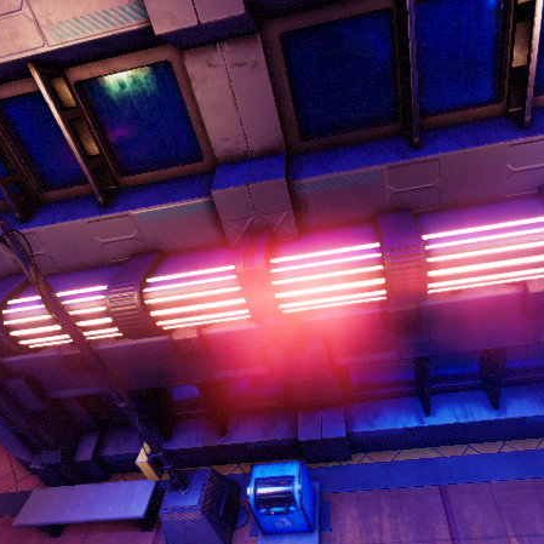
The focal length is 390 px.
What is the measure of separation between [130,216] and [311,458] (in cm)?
528

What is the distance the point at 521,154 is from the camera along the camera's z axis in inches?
157

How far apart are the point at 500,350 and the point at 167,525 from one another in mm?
5940

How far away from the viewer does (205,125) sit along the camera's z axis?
472cm

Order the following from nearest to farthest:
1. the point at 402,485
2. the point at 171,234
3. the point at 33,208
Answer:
1. the point at 171,234
2. the point at 33,208
3. the point at 402,485

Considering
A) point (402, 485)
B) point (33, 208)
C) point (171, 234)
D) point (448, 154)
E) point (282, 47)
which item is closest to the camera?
point (448, 154)

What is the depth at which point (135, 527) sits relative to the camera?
7.11 metres

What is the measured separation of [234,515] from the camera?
21.7 ft

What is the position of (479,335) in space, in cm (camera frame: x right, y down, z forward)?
(302, 92, 530)

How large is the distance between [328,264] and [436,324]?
2252 mm

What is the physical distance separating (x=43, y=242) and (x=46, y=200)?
66cm

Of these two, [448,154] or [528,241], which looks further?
[448,154]

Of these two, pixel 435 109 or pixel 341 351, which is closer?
pixel 435 109

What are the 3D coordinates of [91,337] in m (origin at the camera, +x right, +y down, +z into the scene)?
(-2.23, 0.83, 5.09)

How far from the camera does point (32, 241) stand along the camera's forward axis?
5380 millimetres

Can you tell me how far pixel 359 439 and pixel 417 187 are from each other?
187 inches

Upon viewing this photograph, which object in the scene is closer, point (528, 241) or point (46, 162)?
point (528, 241)

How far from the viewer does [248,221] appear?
4680 mm

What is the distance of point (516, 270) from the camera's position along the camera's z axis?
3801 mm

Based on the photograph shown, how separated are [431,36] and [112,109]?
3.82m

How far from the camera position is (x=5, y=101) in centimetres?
521

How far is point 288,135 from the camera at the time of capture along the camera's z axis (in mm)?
4759

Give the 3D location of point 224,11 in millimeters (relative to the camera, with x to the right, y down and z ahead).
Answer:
(-397, -2312, 3639)
